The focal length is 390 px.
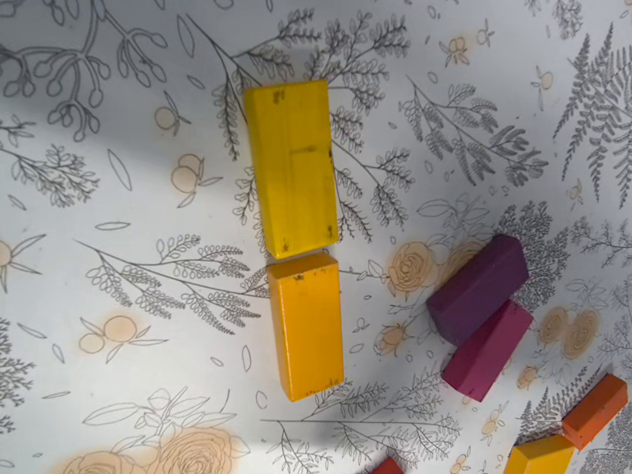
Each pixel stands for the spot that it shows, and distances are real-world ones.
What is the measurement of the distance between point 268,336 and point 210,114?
0.09 meters

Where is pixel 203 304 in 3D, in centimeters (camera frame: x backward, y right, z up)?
(-16.1, -4.7, -2.7)

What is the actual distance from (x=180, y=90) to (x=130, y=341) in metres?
0.09

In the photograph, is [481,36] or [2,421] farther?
[481,36]

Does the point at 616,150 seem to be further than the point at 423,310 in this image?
Yes

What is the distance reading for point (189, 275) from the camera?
156 mm

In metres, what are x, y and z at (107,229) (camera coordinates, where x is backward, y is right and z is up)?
(-0.138, -0.075, 0.002)

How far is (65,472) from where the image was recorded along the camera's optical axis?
151mm

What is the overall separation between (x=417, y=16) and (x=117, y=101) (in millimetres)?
123

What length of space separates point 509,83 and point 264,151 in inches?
5.36

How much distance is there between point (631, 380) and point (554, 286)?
0.19m

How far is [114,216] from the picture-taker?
0.14 meters

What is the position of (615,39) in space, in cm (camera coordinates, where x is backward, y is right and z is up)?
(-23.0, 16.4, 10.0)

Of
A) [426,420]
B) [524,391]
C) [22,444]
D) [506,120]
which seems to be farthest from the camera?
[524,391]

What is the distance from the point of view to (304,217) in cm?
15.6

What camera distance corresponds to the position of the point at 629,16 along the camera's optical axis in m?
0.23

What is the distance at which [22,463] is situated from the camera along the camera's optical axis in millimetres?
143

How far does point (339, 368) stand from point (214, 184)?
0.318 feet

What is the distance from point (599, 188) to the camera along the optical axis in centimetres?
26.1

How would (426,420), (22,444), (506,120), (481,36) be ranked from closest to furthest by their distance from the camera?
(22,444)
(481,36)
(506,120)
(426,420)

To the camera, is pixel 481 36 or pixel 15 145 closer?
pixel 15 145

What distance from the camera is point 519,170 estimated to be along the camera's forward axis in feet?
0.73

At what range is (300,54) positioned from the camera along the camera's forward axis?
6.07 inches
